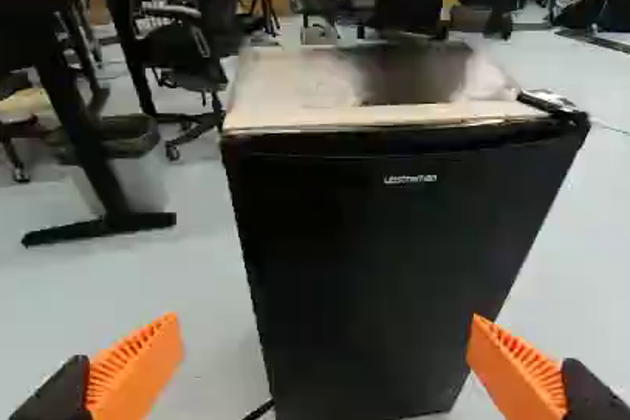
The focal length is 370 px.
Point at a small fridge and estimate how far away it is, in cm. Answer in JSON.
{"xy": [397, 171], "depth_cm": 47.3}
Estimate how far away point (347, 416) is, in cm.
91.3
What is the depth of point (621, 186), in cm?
184.0
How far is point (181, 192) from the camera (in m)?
1.731
